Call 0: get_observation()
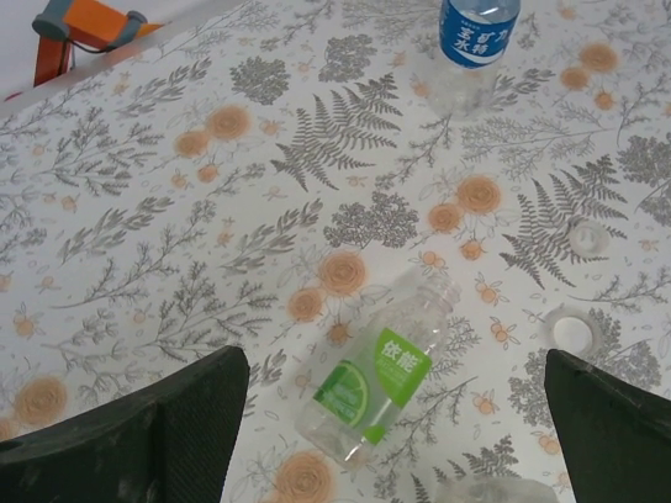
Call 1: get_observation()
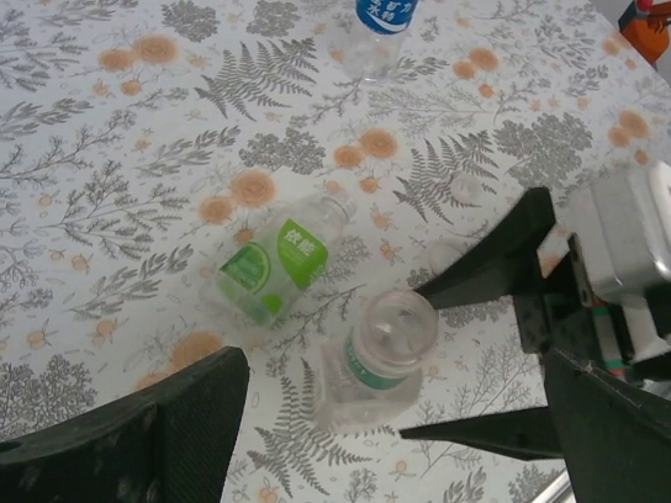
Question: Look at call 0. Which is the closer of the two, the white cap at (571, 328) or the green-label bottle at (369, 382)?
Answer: The green-label bottle

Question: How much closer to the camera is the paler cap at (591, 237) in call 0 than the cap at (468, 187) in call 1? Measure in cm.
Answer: 9.2 cm

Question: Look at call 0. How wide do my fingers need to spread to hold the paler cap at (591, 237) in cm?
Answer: 3.6 cm

